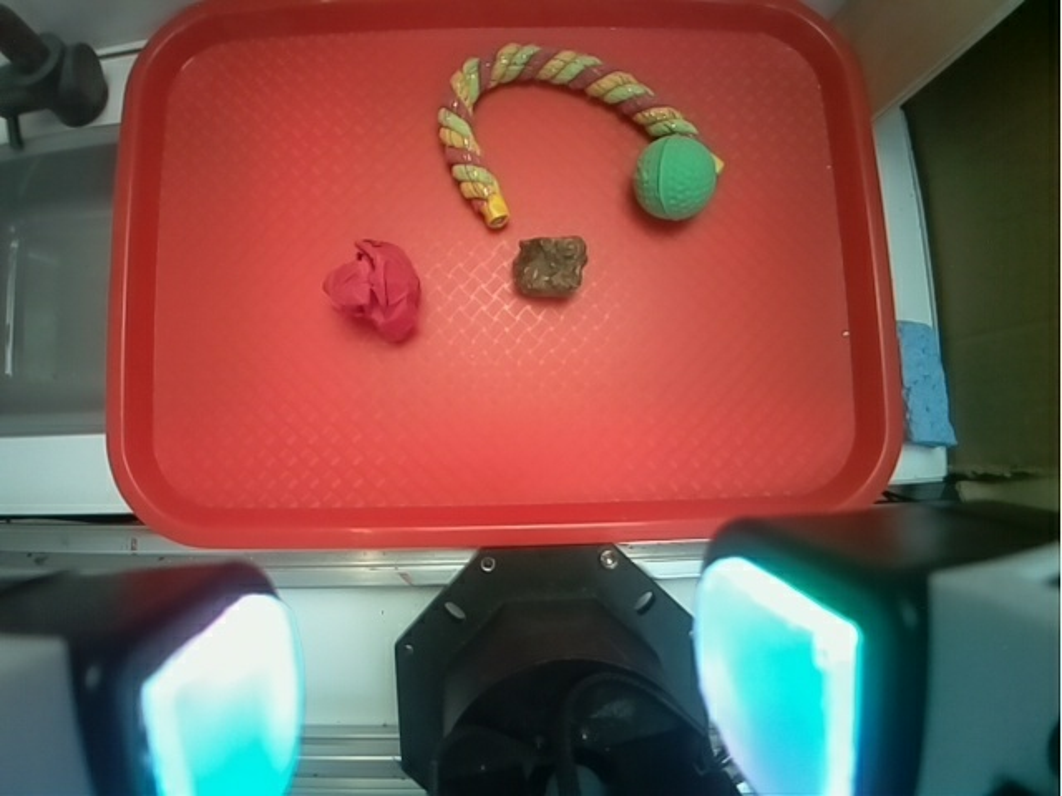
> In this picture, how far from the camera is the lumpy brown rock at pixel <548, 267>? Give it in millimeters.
The lumpy brown rock at pixel <548, 267> is at a depth of 272 mm.
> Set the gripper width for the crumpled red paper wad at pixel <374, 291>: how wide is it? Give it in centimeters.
The span of the crumpled red paper wad at pixel <374, 291> from edge to edge is 4.0 cm.
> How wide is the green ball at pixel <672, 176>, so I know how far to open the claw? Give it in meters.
The span of the green ball at pixel <672, 176> from edge to edge is 0.040 m.
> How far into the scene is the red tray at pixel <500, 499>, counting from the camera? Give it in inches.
The red tray at pixel <500, 499> sits 11.1 in from the camera.
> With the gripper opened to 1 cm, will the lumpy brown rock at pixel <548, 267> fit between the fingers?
nope
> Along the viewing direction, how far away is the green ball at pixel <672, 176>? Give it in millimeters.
The depth of the green ball at pixel <672, 176> is 263 mm.
